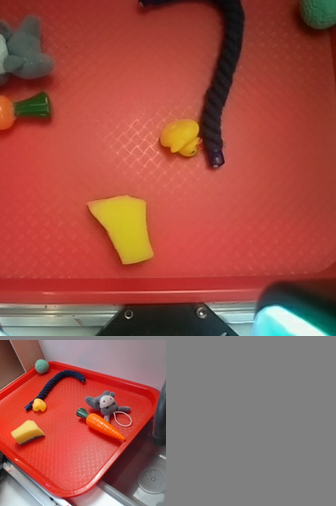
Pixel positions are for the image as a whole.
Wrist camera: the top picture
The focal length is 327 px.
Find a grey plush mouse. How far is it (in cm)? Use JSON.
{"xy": [14, 50], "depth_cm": 27.6}
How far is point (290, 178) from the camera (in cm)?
29.1
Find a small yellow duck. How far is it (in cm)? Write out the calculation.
Position in the image: (179, 137)
Opposite edges: (160, 138), (199, 138)
Size in the image = 199 - 160 = 39 px
Actual size ≈ 3.4 cm
Depth = focal length · actual size / size in the image = 327 · 3.4 / 39 = 28.5 cm
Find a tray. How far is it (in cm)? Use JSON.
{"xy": [132, 275], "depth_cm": 28.1}
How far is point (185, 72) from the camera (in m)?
0.30
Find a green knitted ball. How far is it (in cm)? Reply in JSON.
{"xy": [323, 4], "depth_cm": 27.6}
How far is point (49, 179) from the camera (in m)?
0.29
